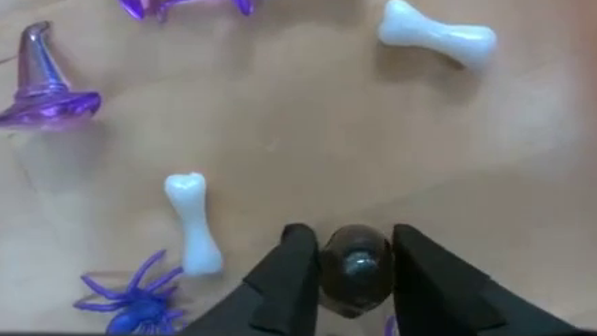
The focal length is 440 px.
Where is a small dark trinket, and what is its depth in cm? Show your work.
Position in the image: (357, 261)
Endpoints: (356, 226), (356, 317)
Apparent size = 317 − 226 = 91 px
Actual size ≈ 2.1 cm
Distance from the camera = focal length × actual size ÷ apparent size = 440 × 2.1 ÷ 91 = 10.2 cm
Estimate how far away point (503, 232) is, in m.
0.103
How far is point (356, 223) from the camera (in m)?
0.103
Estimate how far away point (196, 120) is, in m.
0.097
